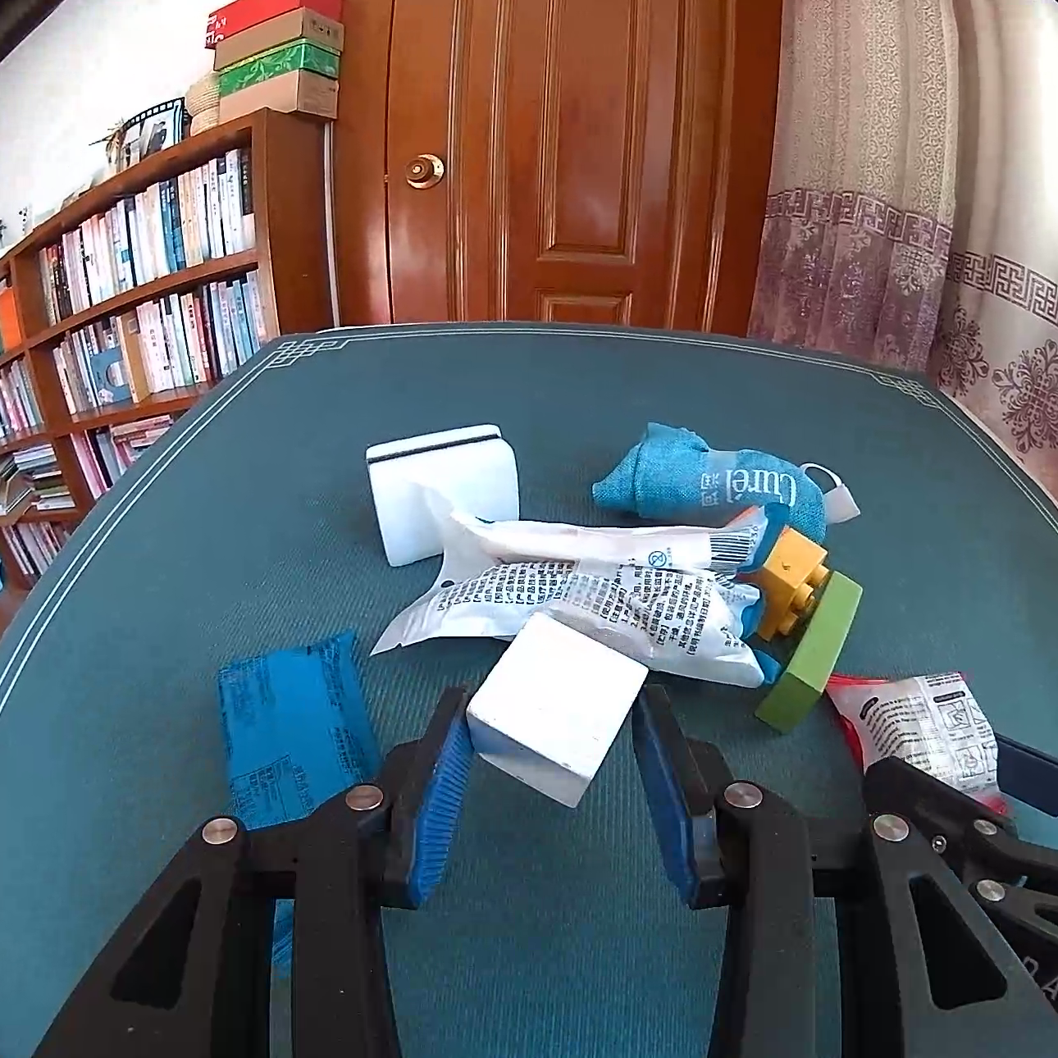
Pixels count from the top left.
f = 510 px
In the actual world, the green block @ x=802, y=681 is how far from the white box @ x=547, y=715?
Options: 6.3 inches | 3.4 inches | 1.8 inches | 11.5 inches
3.4 inches
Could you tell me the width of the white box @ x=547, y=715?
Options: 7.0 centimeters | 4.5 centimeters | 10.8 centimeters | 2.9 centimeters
2.9 centimeters
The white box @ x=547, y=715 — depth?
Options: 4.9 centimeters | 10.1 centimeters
10.1 centimeters
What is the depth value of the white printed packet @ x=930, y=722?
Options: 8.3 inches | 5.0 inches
5.0 inches
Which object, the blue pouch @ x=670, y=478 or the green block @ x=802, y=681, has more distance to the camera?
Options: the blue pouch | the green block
the blue pouch
